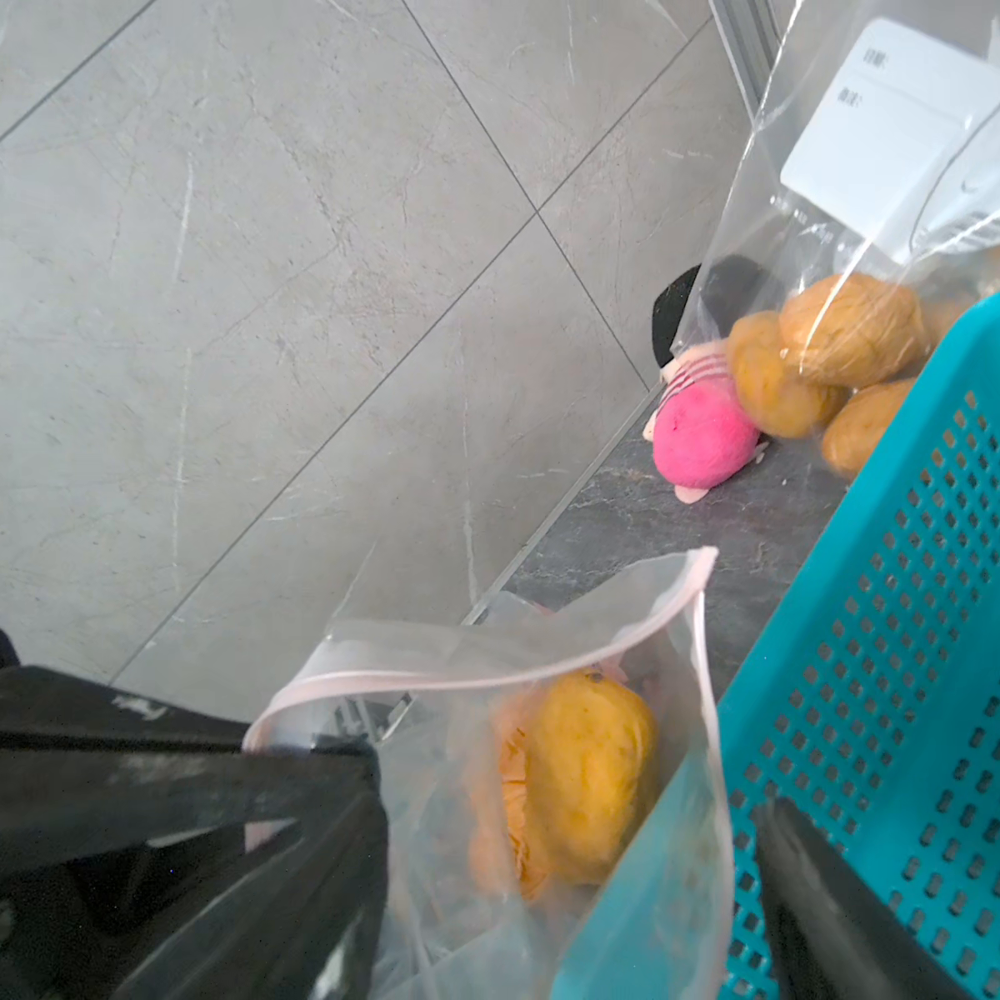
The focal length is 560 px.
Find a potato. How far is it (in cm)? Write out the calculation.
Position in the image: (788, 404)
Edge pixels: (731, 331), (819, 427)
Span in the image = sqrt((819 - 731)^2 + (427 - 331)^2) = 130 px
True span: about 8.2 cm
Distance = focal length * true span / span in the image = 560 * 8.2 / 130 = 35.3 cm
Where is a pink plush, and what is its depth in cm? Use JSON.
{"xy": [705, 435], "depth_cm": 38.5}
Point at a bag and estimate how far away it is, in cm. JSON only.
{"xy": [983, 143], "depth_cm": 22.9}
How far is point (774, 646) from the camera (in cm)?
21.4
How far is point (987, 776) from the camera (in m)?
0.24
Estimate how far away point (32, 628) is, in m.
0.41
